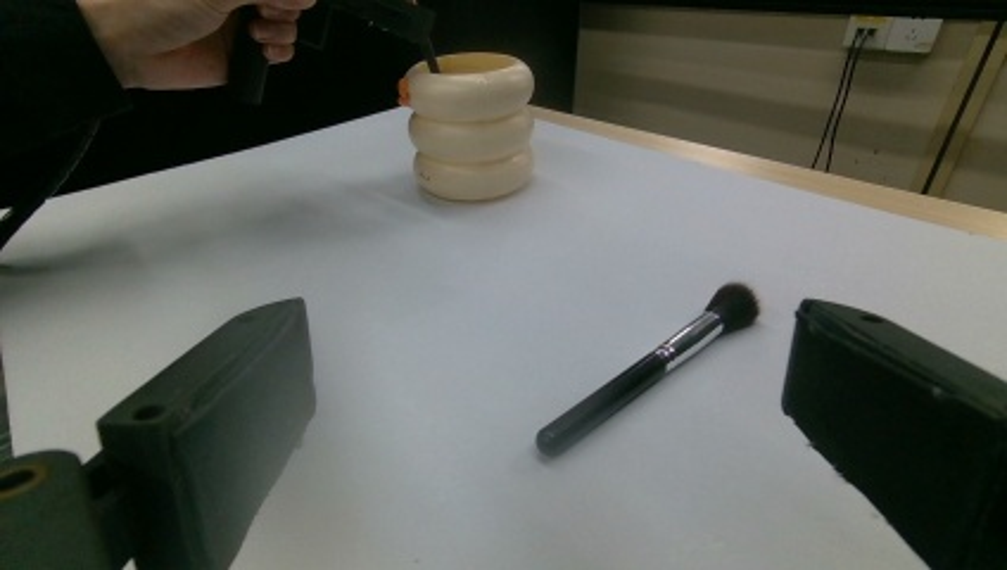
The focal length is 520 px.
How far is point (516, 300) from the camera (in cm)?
30.4
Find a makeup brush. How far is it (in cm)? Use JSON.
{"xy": [727, 314], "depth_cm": 26.7}
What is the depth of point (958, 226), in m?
0.39
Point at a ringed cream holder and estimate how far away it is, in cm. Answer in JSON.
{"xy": [471, 122], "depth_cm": 37.9}
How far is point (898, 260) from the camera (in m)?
0.32
